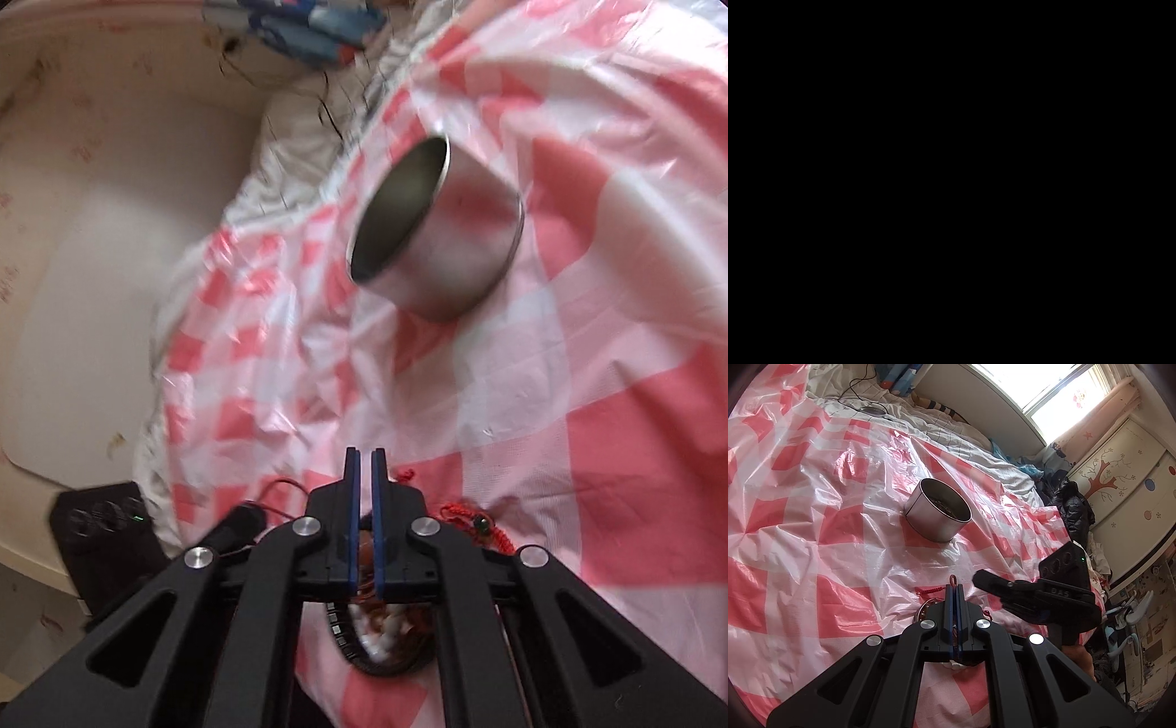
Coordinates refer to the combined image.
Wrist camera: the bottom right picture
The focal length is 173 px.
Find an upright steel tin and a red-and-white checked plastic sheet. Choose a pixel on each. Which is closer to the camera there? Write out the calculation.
Upright steel tin: at (937, 514), depth ≈ 22.3 cm
Red-and-white checked plastic sheet: at (811, 509), depth ≈ 14.5 cm
Depths: 14.5 < 22.3
Closer to the camera: red-and-white checked plastic sheet
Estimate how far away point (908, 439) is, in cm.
39.3
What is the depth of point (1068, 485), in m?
0.92
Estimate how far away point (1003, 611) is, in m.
0.24
